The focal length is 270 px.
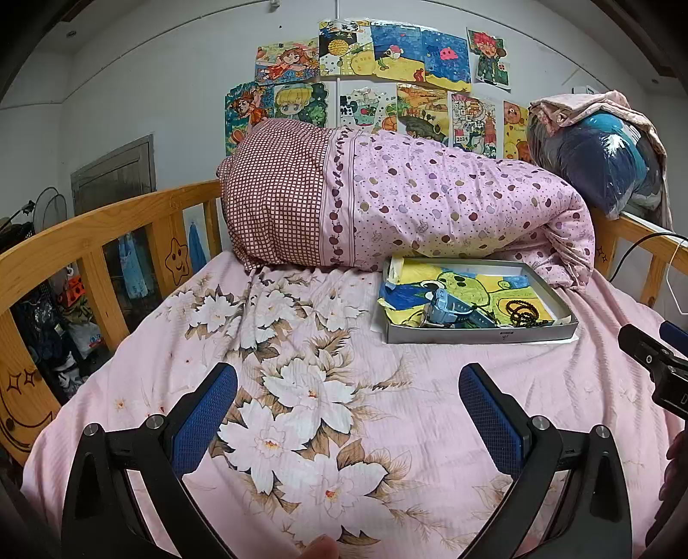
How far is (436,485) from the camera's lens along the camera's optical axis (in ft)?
0.565

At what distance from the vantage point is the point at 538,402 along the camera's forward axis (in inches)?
9.36

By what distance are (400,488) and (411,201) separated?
47.7 centimetres

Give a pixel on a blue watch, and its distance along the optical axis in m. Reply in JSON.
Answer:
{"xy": [451, 311], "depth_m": 0.345}

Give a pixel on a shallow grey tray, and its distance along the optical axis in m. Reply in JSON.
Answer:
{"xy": [481, 335], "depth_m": 0.342}

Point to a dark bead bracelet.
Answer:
(522,311)

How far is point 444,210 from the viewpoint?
1.600ft

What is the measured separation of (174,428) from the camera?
60mm

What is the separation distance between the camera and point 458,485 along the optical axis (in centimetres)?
16.8

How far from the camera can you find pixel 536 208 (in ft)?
1.440

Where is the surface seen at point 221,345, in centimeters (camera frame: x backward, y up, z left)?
(-32.8, -7.6, 16.9)

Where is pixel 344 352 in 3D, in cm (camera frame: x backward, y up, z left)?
(-35.1, -8.4, 0.1)

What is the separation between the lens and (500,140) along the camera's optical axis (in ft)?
3.410

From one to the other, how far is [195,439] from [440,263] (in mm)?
566

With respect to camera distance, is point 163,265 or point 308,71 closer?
point 163,265

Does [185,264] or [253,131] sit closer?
[185,264]

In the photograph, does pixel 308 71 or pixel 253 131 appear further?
pixel 308 71

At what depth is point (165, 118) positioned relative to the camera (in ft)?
3.044

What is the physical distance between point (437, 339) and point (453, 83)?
1.274m

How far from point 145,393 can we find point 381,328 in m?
0.346
